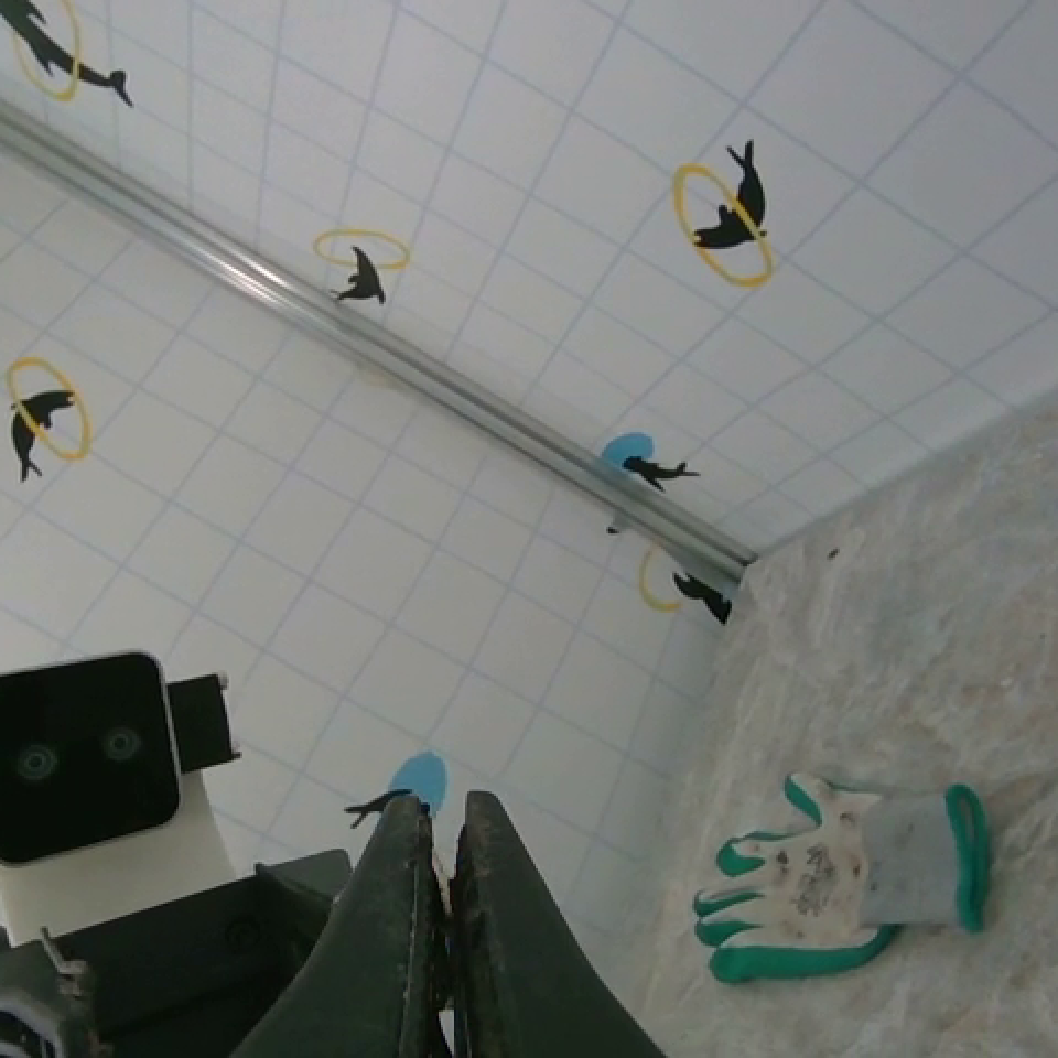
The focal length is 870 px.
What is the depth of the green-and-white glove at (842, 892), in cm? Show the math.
Actual size: about 10.4 cm
Edges: (833, 786), (849, 969)
Size in the image = sqrt((849 - 833)^2 + (969 - 786)^2) = 184 px
Distance from the camera = focal length * actual size / size in the image = 870 * 10.4 / 184 = 49.2 cm
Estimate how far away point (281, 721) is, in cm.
76.4
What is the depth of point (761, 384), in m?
0.72
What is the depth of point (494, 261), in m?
0.75
